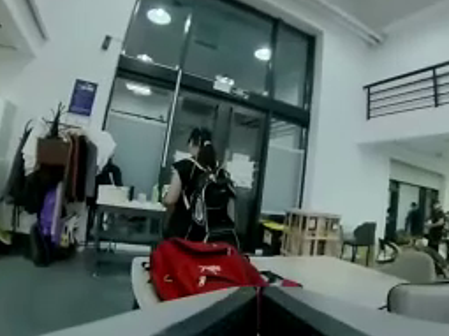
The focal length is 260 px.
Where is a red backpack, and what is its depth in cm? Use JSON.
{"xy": [205, 270], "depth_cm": 79.8}
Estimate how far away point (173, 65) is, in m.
3.666
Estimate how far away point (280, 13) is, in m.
4.443
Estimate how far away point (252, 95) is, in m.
4.315
